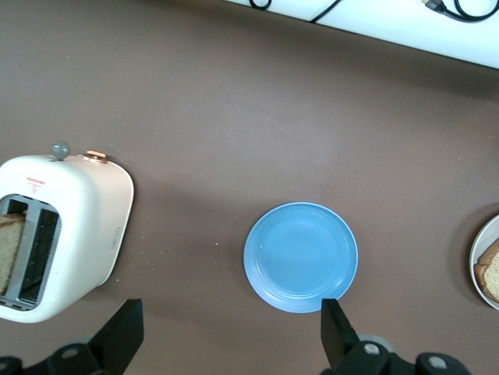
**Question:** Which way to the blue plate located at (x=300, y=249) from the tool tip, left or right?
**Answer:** Right.

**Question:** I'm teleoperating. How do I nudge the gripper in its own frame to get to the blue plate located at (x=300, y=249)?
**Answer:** Right by 0.097 m, down by 0.077 m and forward by 0.378 m.

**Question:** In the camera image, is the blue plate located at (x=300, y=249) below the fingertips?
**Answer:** No.

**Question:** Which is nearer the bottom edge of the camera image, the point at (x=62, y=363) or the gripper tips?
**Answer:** The point at (x=62, y=363).

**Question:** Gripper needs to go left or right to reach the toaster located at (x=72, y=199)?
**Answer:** Left.

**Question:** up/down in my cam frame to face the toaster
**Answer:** Up.

